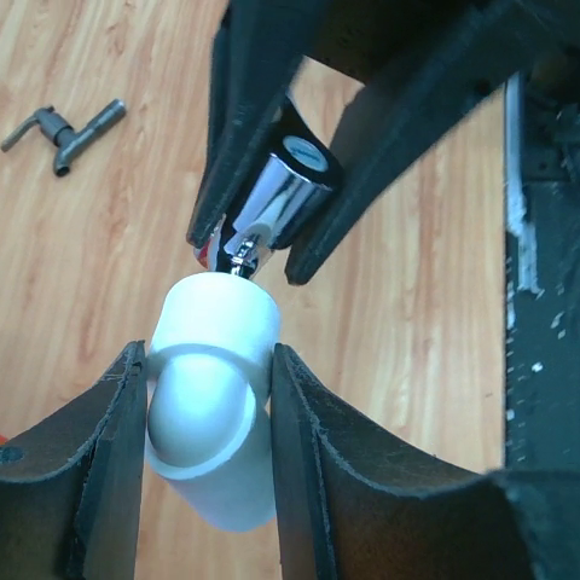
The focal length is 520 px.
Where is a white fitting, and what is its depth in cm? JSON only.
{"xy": [216, 332], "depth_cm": 13.8}
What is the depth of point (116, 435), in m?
0.088
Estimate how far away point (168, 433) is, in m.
0.129
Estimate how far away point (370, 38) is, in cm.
16.4
